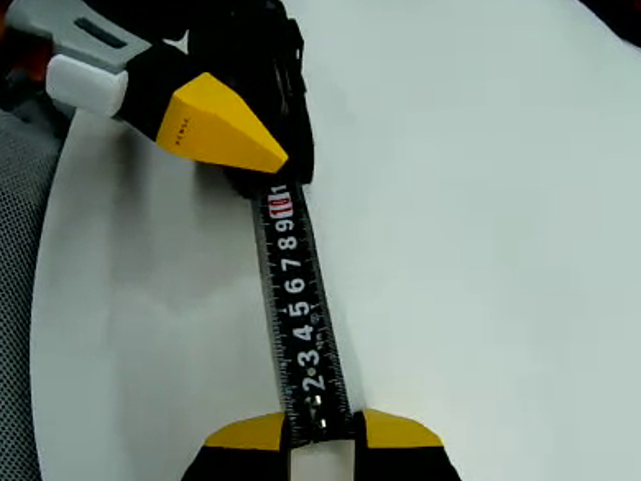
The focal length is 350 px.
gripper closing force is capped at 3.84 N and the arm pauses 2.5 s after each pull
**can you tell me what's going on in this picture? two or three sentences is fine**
a black measuring tape is pulled out over a white table, with its end by the gripper's yellow-tipped fingers at the bottom. at the top left, another tool with a pointed yellow tip is by the dark body of the tape measure. some grey mesh-like material shows at the left edge.

**What is the direct line distance between the point at (140, 189) and the spot at (298, 317)?**
~14.1 cm

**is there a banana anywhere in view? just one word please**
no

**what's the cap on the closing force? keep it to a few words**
3.84 N

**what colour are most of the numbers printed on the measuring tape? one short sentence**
most of the numbers on the tape are white.

